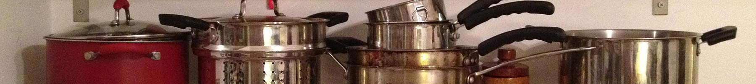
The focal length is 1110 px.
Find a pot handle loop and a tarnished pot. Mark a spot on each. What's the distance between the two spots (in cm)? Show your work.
Pot handle loop: at (521, 36), depth ≈ 188.6 cm
Tarnished pot: at (413, 57), depth ≈ 191.3 cm
Gap in the image plane ≈ 18.6 cm
Depth gap = 191.3 - 188.6 = 2.7 cm
Straight-line distance = √(gap in the image plane² + depth gap²) = √(18.6² + 2.7²) = 18.8 cm
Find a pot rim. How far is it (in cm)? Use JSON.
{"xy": [106, 41], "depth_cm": 196.1}
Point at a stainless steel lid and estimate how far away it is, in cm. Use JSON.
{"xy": [124, 32], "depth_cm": 198.5}
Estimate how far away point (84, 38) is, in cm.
197.8
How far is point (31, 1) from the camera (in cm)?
219.2
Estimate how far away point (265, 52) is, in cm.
192.4
